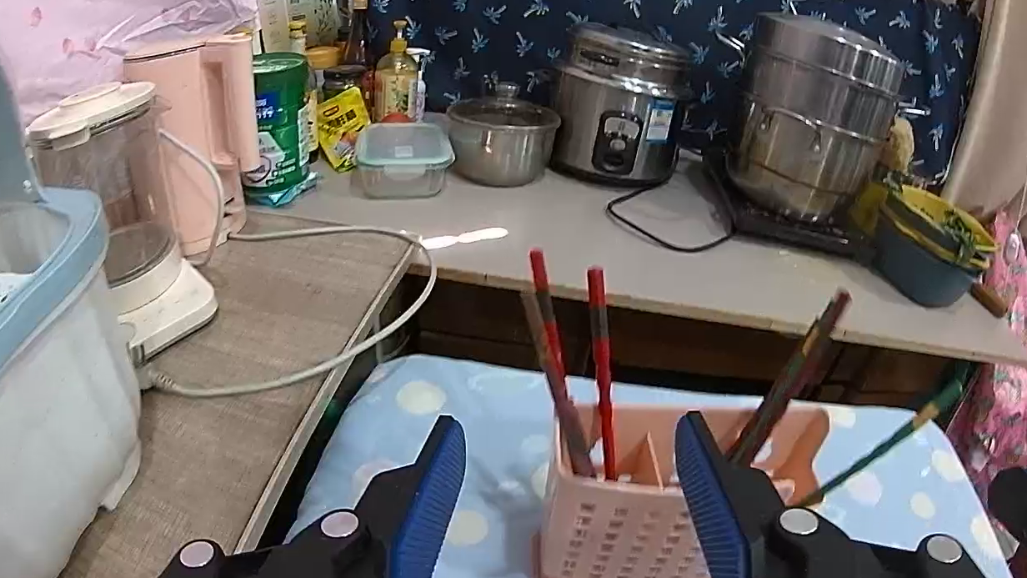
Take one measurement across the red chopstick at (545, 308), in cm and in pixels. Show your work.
Real size ≈ 6.6 cm
Endpoints: (534, 248), (558, 369)
Apparent size = √((558 − 534)² + (369 − 248)²) = 123 px
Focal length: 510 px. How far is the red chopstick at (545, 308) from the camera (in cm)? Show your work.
Distance = focal length × real size ÷ apparent size = 510 × 6.6 ÷ 123 = 27.4 cm
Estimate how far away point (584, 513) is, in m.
0.264
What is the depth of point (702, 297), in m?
0.626
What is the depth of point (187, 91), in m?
0.392
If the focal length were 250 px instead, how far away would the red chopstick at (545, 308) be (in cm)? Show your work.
Distance = focal length × real size ÷ apparent size = 250 × 6.6 ÷ 123 = 13.4 cm
